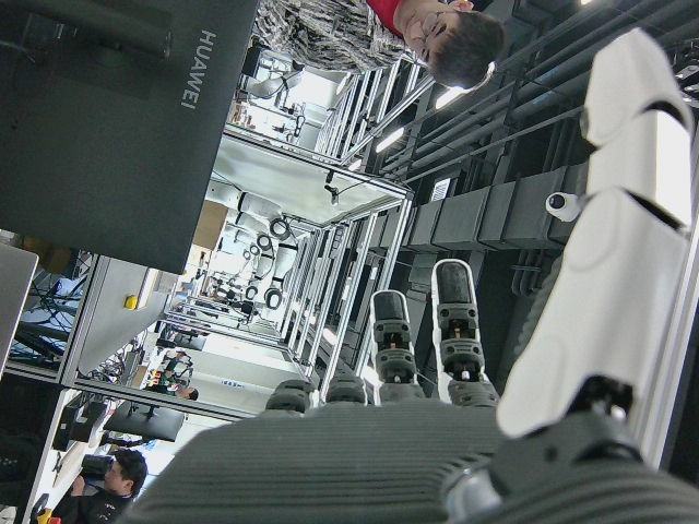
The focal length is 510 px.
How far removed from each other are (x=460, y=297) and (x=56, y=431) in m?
2.284

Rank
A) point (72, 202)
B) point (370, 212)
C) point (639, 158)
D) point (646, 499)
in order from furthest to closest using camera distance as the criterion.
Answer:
1. point (370, 212)
2. point (72, 202)
3. point (639, 158)
4. point (646, 499)

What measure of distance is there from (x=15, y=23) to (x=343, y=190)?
1801 mm

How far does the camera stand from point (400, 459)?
0.109 m

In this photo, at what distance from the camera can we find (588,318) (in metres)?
0.094

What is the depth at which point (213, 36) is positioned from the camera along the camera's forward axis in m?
0.666

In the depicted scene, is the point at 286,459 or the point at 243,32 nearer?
the point at 286,459

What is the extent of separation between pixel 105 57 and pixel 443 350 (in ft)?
2.066

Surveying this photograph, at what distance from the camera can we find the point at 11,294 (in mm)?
726

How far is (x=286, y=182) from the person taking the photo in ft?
8.872

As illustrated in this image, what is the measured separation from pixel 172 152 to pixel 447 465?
632mm

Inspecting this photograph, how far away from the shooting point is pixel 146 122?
25.59 inches

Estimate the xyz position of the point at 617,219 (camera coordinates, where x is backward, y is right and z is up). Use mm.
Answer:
(-101, 53, 9)

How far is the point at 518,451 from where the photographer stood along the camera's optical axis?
0.093 m

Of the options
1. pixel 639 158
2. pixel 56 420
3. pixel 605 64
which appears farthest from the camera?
pixel 56 420

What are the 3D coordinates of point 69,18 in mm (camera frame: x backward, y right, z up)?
(-571, -319, 281)

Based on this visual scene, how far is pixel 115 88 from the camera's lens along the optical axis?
25.42 inches

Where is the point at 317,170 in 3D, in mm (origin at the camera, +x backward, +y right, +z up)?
(-2328, -155, 436)

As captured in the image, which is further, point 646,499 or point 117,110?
point 117,110

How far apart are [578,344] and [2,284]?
83.7 centimetres

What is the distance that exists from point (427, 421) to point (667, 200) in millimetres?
70

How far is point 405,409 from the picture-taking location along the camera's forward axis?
12.6cm
